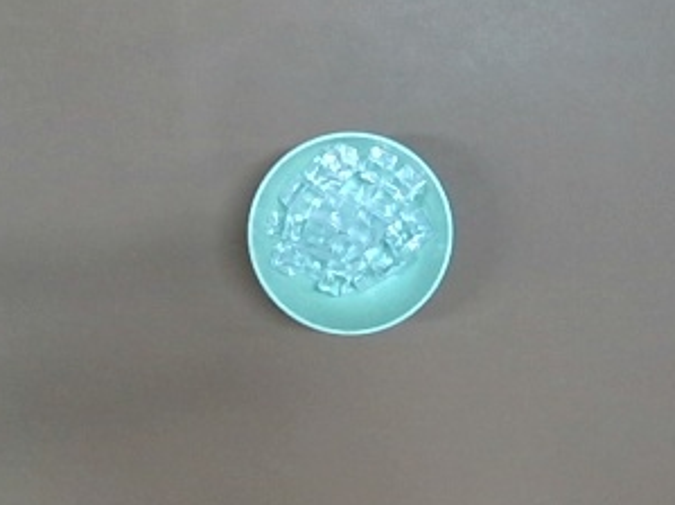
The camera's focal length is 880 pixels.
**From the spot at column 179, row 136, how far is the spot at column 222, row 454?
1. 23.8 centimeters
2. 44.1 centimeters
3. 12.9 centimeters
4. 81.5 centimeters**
1

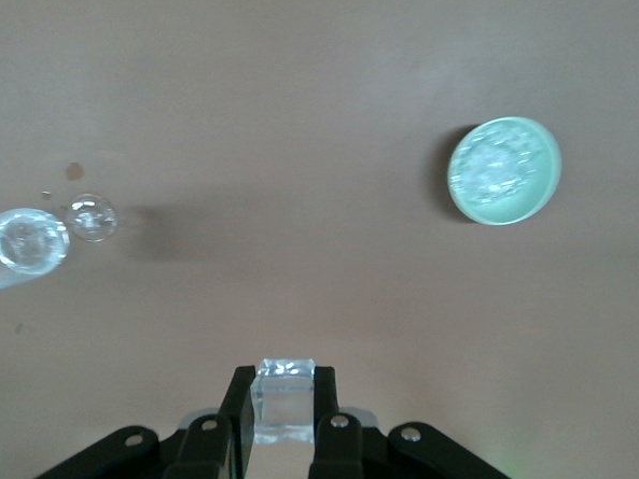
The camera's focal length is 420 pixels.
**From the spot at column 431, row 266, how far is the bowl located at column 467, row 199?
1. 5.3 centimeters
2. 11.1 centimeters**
2

